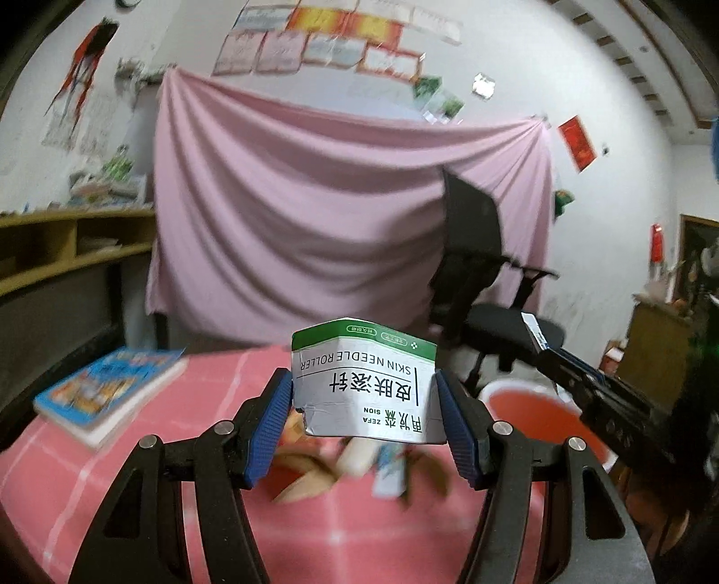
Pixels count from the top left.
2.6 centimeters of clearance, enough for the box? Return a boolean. false
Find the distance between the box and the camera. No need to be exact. 10 centimeters
